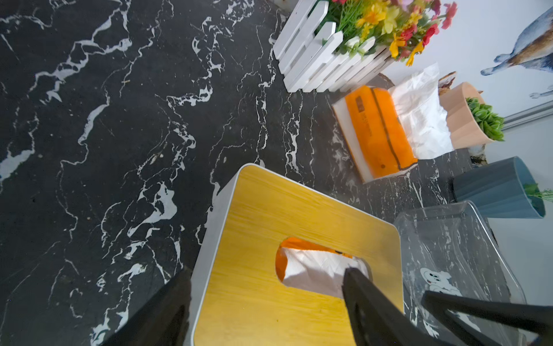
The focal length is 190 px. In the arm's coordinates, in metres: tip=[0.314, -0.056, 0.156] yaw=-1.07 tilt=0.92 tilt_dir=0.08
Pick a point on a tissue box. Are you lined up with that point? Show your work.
Tissue box: pixel (244, 308)
Going straight down, the gripper lands at: (236, 267)
Gap right in the image ≈ 0.007 m
Gap up in the image ≈ -0.024 m
Image right, in the arm's axes = (cos(yaw), sin(yaw)) = (cos(-1.07), sin(-1.07)) = (0.480, -0.877)
Image up, in the arm's axes = (-sin(yaw), cos(yaw)) = (0.877, 0.480)
Move = gap right × image right + gap up × image up = 0.007 × (0.480, -0.877) + (-0.024) × (0.877, 0.480) = (-0.018, -0.018) m
Target = tip + move = (0.314, -0.056) + (-0.018, -0.018) = (0.296, -0.074) m
Distance to move = √((-0.018)² + (-0.018)²) = 0.025 m
Lined up (within 0.02 m)? 0.025 ≥ 0.02, so no
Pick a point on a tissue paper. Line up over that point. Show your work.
Tissue paper: pixel (421, 113)
Going straight down, the gripper lands at: (236, 267)
Gap right in the image ≈ 0.293 m
Gap up in the image ≈ 0.199 m
Image right, in the arm's axes = (cos(yaw), sin(yaw)) = (cos(-1.07), sin(-1.07)) = (0.480, -0.877)
Image up, in the arm's axes = (-sin(yaw), cos(yaw)) = (0.877, 0.480)
Move = gap right × image right + gap up × image up = 0.293 × (0.480, -0.877) + 0.199 × (0.877, 0.480) = (0.315, -0.161) m
Target = tip + move = (0.314, -0.056) + (0.315, -0.161) = (0.629, -0.217) m
Distance to move = √(0.315² + (-0.161)²) = 0.354 m
Lined up already (within 0.02 m)? 0.354 ≥ 0.02, so no
